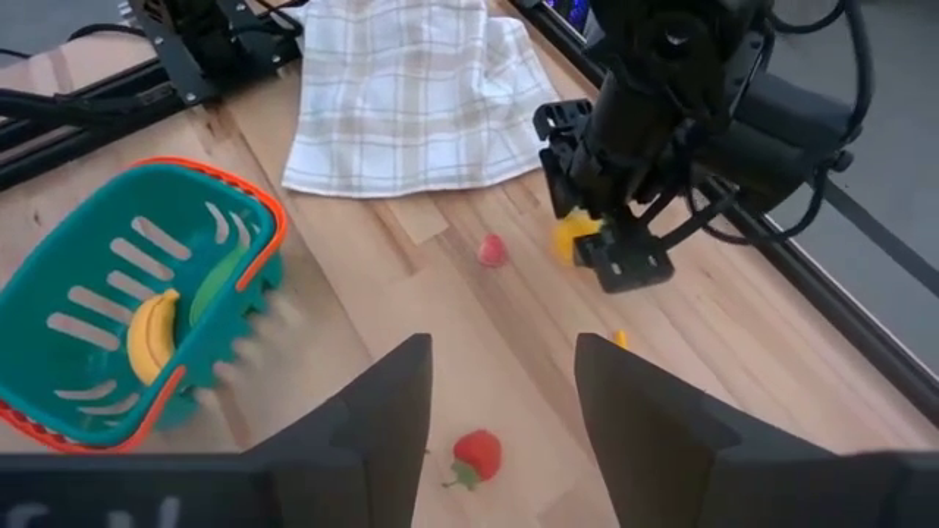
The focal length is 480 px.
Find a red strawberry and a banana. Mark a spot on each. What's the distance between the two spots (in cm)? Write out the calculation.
Red strawberry: at (477, 448), depth: about 38.8 cm
Banana: at (151, 345), depth: about 41.3 cm
Difference across the image: about 29.5 cm
Depth difference = 41.3 - 38.8 = 2.5 cm
Straight-line distance = sqrt(difference across the image^2 + depth difference^2) = sqrt(29.5^2 + 2.5^2) = 29.6 cm
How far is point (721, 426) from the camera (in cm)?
6.4
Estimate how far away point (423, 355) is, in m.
0.09
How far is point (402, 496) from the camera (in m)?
0.08
